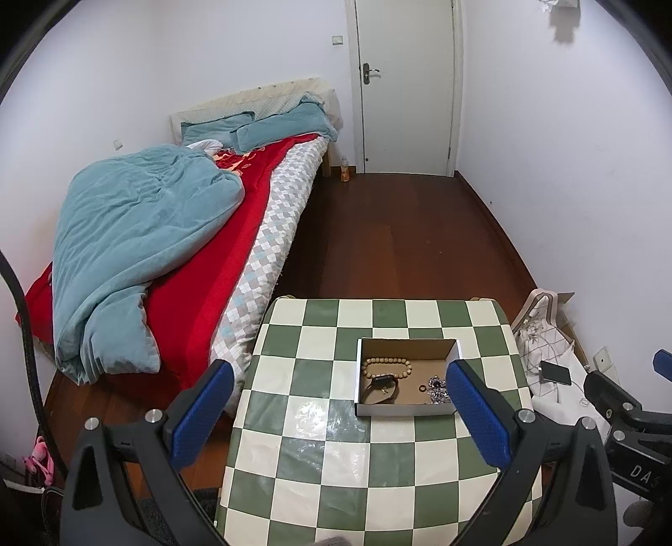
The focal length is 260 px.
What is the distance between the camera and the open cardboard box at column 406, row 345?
That's 17.6 in.
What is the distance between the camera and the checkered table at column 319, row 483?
That's 12.9 in.
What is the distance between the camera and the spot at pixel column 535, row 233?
That's 41.3 in.
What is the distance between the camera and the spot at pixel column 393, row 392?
That's 16.6 in.
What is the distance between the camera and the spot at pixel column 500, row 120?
That's 45.5 in.
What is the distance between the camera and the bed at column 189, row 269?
That's 25.0 in.
